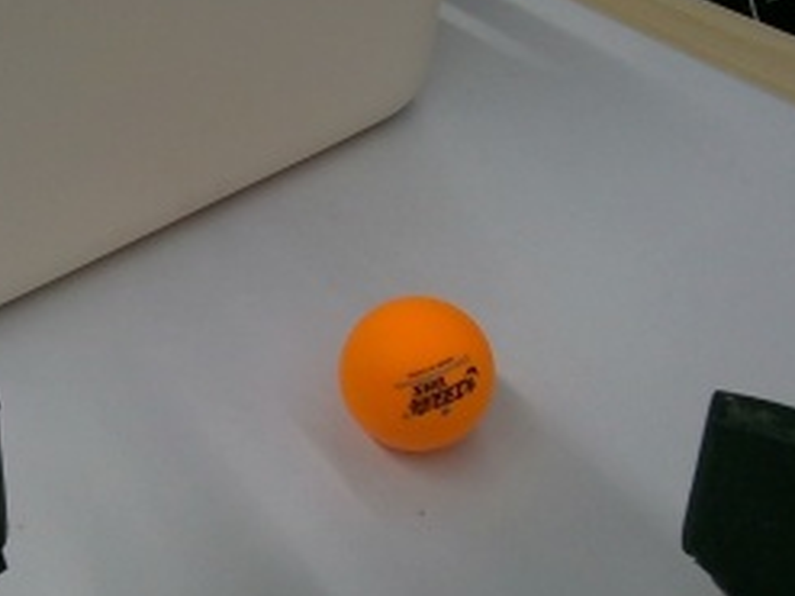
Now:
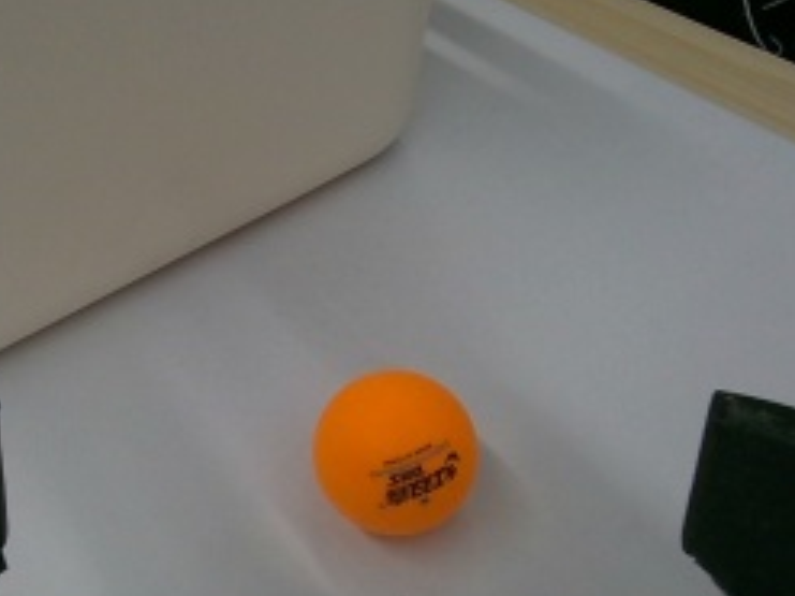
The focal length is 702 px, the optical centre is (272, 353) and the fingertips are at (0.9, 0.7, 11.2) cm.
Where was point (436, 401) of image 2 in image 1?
[456, 323]
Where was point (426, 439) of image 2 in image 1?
[448, 354]
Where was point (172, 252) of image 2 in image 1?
[199, 200]
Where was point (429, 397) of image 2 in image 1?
[450, 320]
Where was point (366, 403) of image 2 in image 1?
[391, 324]
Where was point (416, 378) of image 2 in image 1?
[438, 303]
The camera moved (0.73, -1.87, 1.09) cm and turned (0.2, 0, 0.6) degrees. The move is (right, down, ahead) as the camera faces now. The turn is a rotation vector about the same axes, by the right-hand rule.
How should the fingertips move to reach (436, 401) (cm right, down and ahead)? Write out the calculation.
Match in image 1: (456, 323)
Lens distortion: small
Corrected for the turn = (456, 323) rotated by (-0.2, 0, -0.6) degrees = (456, 324)
Disparity in y = 324 − 401 = -77 px
Pixels from centre = 324 − 353 = -29 px
Depth = (focal length × move down − pixels from centre × move ahead) ÷ disparity = (702 × (-1.87) − (-29) × 1.09) ÷ (-77) = (-1312.74 − (-31.61)) ÷ (-77) = -1281.13 ÷ (-77) = 16.6 cm
Right of the camera = (x − centre x) × depth ÷ focal length = (436 − 272) × 16.6 ÷ 702 = 3.9 cm
Down from the camera = (y − centre y) × depth ÷ focal length = (401 − 353) × 16.6 ÷ 702 = 1.1 cm
From the fingertips = (right, down, depth) − fingertips = (3.9, 1.1, 16.6) − (0.9, 0.7, 11.2) = (3.0, 0.4, 5.4) cm
Is that point where the fingertips would close? no
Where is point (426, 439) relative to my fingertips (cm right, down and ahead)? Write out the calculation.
Match in image 1: (448, 354)
Lens distortion: small
Corrected for the turn = (448, 354) rotated by (-0.2, 0, -0.6) degrees = (448, 355)
Disparity in y = 355 − 439 = -84 px
Pixels from centre = 355 − 353 = 2 px
Depth = (focal length × move down − pixels from centre × move ahead) ÷ disparity = (702 × (-1.87) − 2 × 1.09) ÷ (-84) = (-1312.74 − 2.18) ÷ (-84) = -1314.92 ÷ (-84) = 15.7 cm
Right of the camera = (x − centre x) × depth ÷ focal length = (426 − 272) × 15.7 ÷ 702 = 3.4 cm
Down from the camera = (y − centre y) × depth ÷ focal length = (439 − 353) × 15.7 ÷ 702 = 1.9 cm
From the fingertips = (right, down, depth) − fingertips = (3.4, 1.9, 15.7) − (0.9, 0.7, 11.2) = (2.5, 1.2, 4.5) cm
Is that point where the fingertips would close? no
